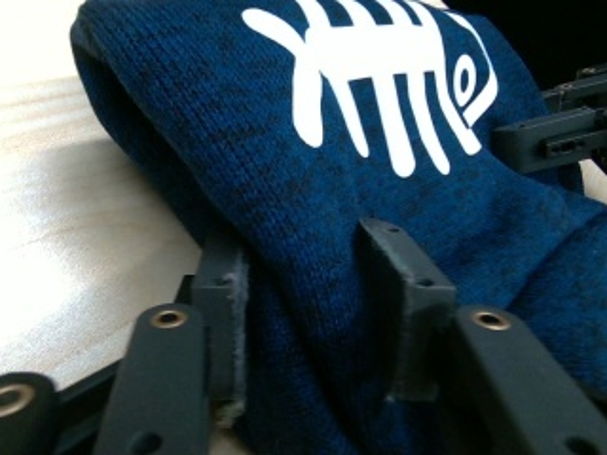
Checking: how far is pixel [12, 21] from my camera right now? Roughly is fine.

~5 in

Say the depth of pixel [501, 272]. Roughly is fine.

~5 in

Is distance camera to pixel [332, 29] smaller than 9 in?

yep

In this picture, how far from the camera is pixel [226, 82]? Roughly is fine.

~3 in

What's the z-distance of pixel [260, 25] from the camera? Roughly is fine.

~3 in

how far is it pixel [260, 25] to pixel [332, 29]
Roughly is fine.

~1 in

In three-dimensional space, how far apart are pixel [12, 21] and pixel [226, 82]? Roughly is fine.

~4 in

